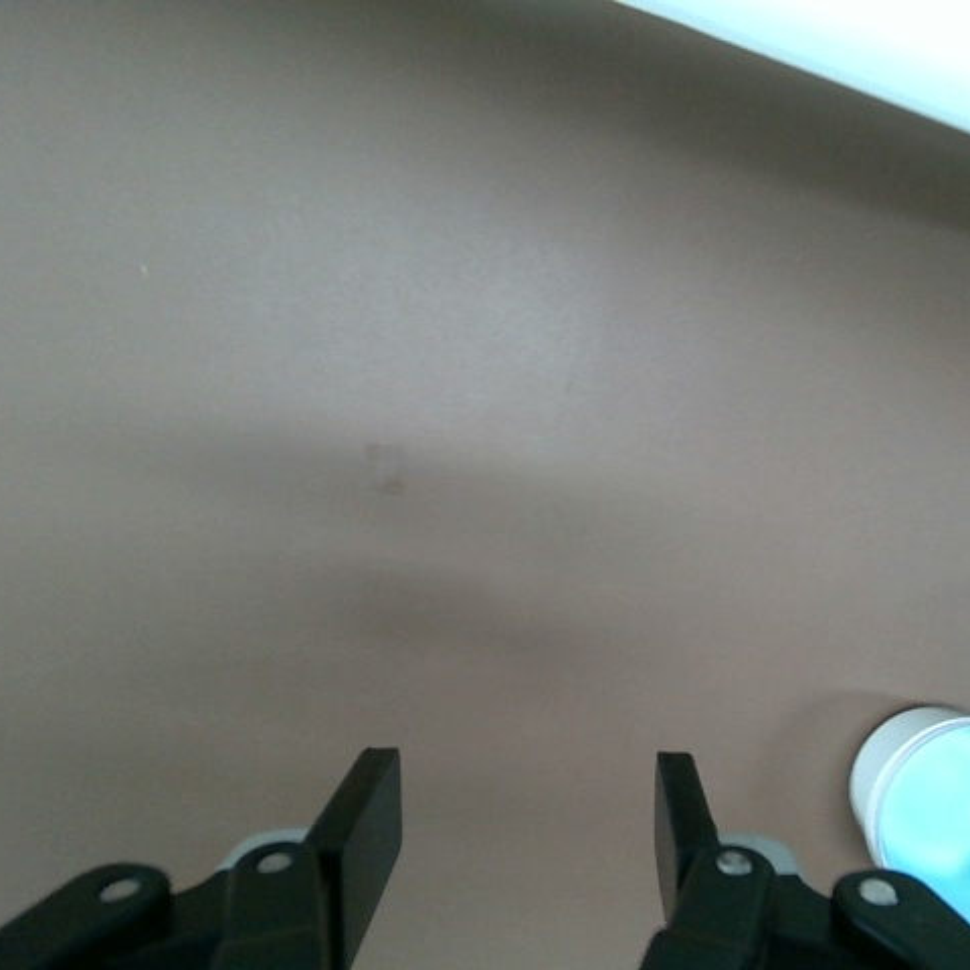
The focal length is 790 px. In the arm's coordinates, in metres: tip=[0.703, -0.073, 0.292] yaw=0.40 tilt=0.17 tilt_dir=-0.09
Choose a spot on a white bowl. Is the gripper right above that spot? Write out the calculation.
White bowl: pixel (962, 803)
Spot straight below the gripper: (480, 516)
Error right in the picture ≈ 0.299 m
Error up in the picture ≈ -0.198 m
Picture right, in the arm's axes = (cos(yaw), sin(yaw)) = (cos(0.40), sin(0.40)) = (0.921, 0.389)
Picture up, in the arm's axes = (-sin(yaw), cos(yaw)) = (-0.389, 0.921)
Move = error right × picture right + error up × picture up = 0.299 × (0.921, 0.389) + (-0.198) × (-0.389, 0.921) = (0.352, -0.066) m
New position = tip + move = (0.703, -0.073) + (0.352, -0.066) = (1.055, -0.139) m
Length of the move = √(0.352² + (-0.066)²) = 0.358 m
Lined up (within 0.02 m)? 0.358 ≥ 0.02, so no
